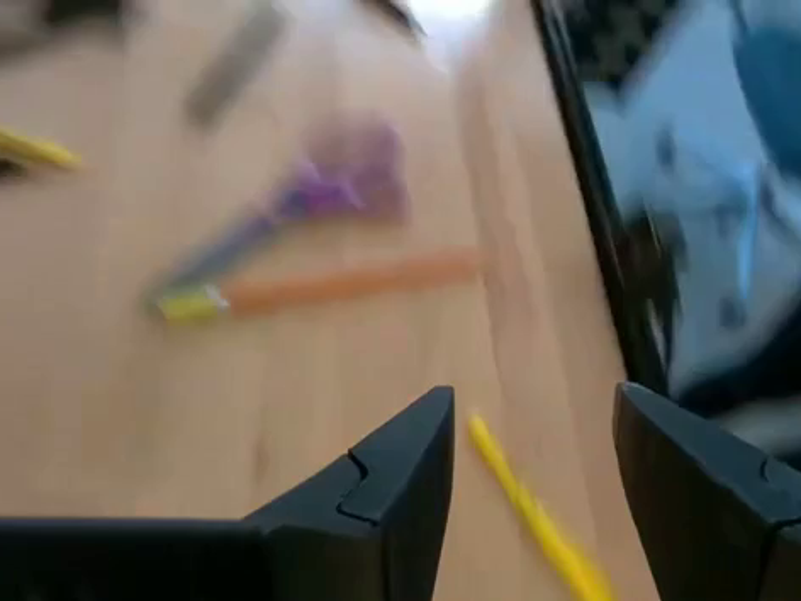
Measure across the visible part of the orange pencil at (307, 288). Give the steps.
True size ≈ 20.0 cm
Edge pixels: (159, 310), (481, 263)
Size in the image = sqrt((481 - 159)^2 + (310 - 263)^2) = 325 px
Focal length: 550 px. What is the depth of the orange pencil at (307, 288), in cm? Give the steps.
Depth = focal length * true size / size in the image = 550 * 20.0 / 325 = 33.8 cm
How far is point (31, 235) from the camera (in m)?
0.302
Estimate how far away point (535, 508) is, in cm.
30.9
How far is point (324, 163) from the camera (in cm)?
38.1
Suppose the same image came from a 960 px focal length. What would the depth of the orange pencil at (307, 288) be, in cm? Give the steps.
Depth = focal length * true size / size in the image = 960 * 20.0 / 325 = 59.1 cm
